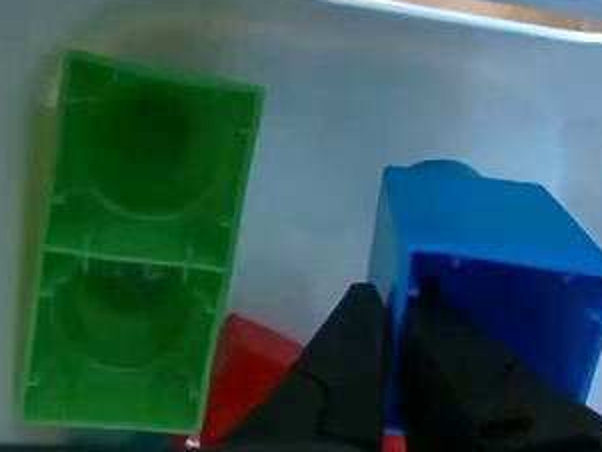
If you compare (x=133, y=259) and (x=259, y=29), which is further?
(x=259, y=29)

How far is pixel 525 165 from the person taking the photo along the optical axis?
165mm

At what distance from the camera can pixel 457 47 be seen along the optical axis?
0.504ft

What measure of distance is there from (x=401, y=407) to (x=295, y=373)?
0.02 metres

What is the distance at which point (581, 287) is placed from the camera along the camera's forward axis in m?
0.10

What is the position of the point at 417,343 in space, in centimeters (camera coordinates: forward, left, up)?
(8.2, -1.5, -1.5)

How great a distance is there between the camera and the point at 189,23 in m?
0.14

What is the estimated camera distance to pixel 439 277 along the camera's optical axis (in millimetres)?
101

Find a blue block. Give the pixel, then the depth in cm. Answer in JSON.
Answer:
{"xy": [497, 279], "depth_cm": 10.1}

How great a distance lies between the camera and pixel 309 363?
0.08 m

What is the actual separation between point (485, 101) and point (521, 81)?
11 millimetres

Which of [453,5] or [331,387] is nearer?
[331,387]

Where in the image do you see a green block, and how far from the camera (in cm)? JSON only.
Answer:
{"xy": [137, 261], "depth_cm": 10.6}

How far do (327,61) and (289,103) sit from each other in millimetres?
13

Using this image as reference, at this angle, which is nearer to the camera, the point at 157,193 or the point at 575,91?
the point at 157,193

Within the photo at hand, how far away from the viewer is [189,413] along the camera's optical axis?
4.49 inches

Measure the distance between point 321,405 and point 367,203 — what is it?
9.6 cm

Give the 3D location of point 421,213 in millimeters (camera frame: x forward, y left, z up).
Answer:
(108, -20, 2)

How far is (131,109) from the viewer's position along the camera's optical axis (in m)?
0.11
